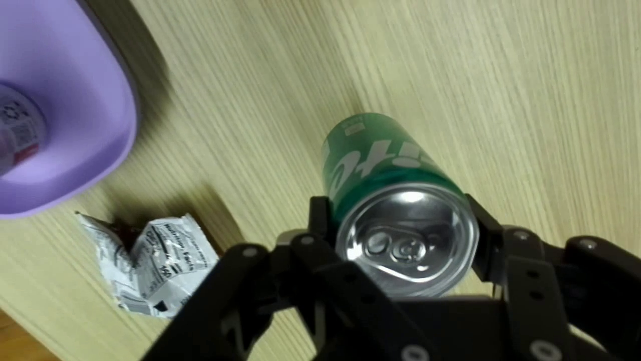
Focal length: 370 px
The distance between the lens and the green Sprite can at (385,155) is one hundred fifty-five millimetres.
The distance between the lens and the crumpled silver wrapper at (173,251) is two hundred ninety-three millimetres.
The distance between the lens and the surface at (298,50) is two hundred forty-nine millimetres.
